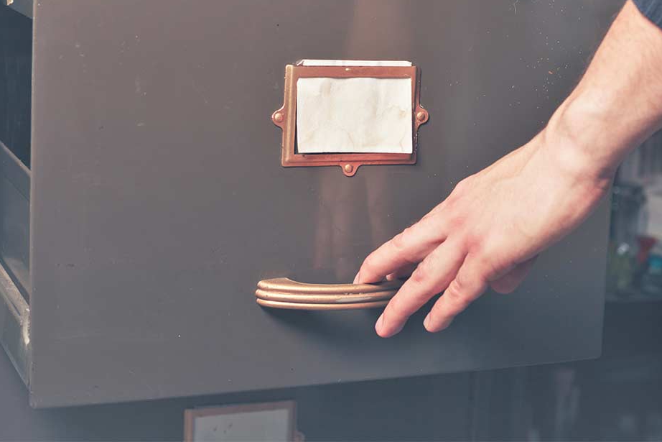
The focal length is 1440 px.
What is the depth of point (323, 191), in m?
0.89
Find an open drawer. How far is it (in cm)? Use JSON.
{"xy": [222, 190], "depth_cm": 86.5}
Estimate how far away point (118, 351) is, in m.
0.87
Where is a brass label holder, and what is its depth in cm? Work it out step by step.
Pixel: (342, 157)
Opposite edges: (272, 121), (427, 111)
Size in the image = √((427 − 272)² + (121 − 111)²) = 155 px
Actual size ≈ 9.5 cm
Distance from the camera = focal length × actual size / size in the image = 1440 × 9.5 / 155 = 88.3 cm
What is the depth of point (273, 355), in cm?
90.0
